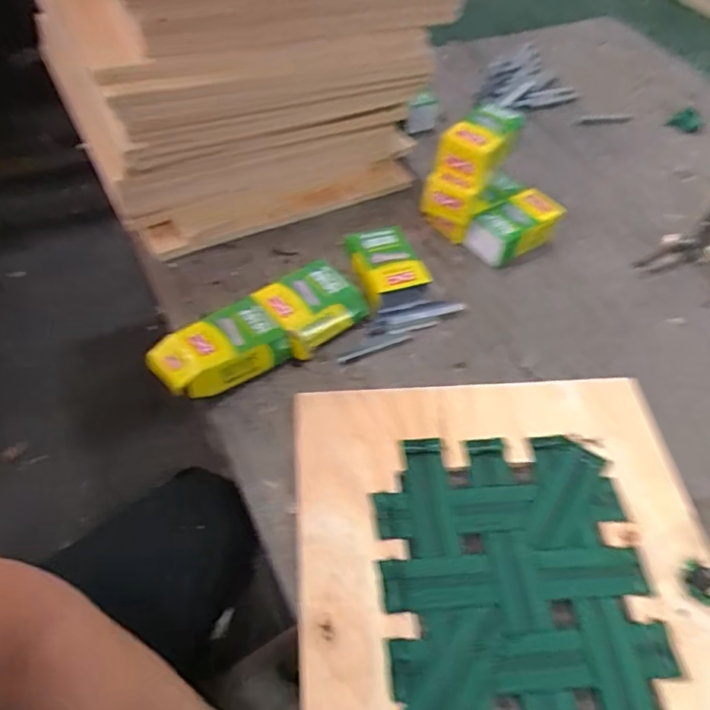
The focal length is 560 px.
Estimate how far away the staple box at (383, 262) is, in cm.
74.7
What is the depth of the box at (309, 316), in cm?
69.8
